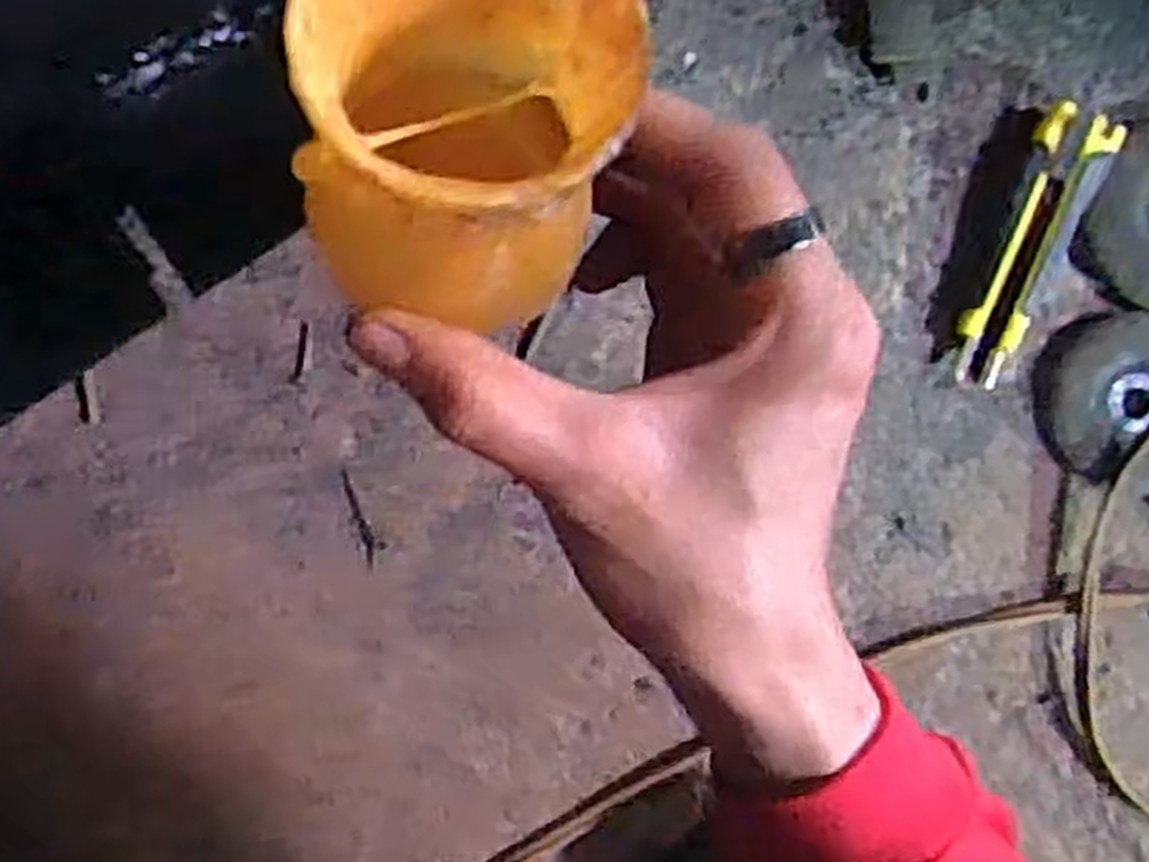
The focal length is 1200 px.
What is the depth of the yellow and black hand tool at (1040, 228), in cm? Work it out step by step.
Opposite edges: (1094, 109), (958, 382)
True size across the view ~ 14.4 cm
Size in pixels = sqrt((1094 - 958)**2 + (382 - 109)**2) = 305 px
Distance from the camera = focal length * true size / size in pixels = 1200 * 14.4 / 305 = 56.7 cm
